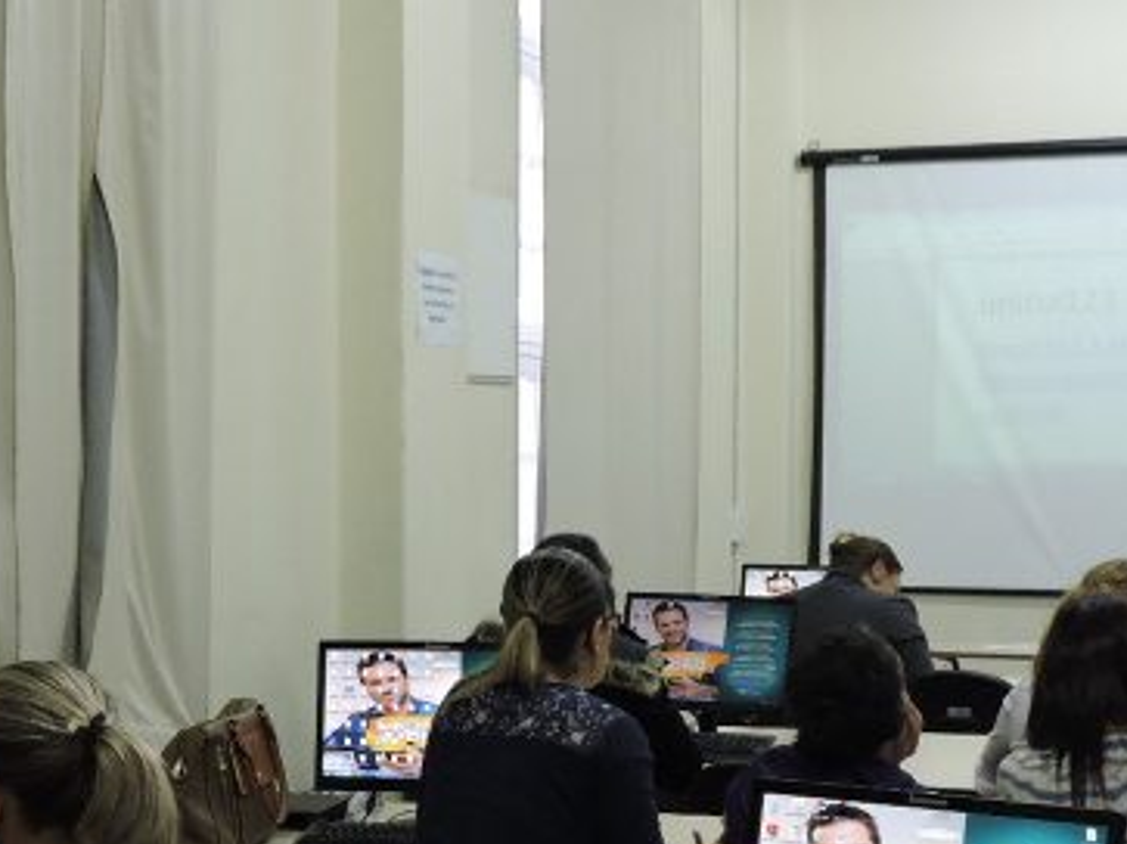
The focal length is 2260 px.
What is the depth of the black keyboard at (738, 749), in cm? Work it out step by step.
Edge pixels: (696, 741), (779, 743)
True span ~ 21.5 cm
Span in the image = sqrt((779 - 696)**2 + (743 - 741)**2) = 83 px
Distance from the camera = focal length * true span / span in the image = 2260 * 21.5 / 83 = 585.4 cm
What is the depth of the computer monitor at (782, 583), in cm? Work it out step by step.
Edge pixels: (739, 573), (825, 575)
True span ~ 28.5 cm
Span in the image = sqrt((825 - 739)**2 + (575 - 573)**2) = 86 px
Distance from the camera = focal length * true span / span in the image = 2260 * 28.5 / 86 = 749.0 cm
